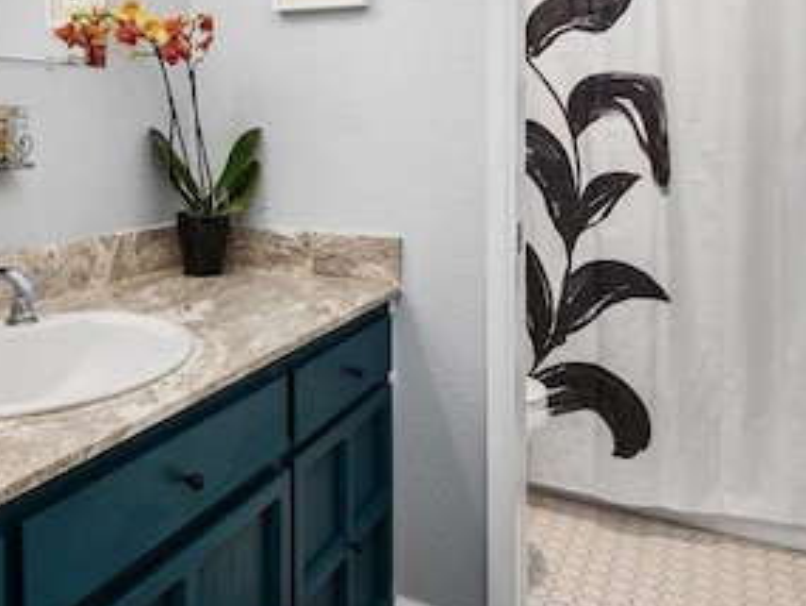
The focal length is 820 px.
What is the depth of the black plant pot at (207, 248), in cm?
189.3
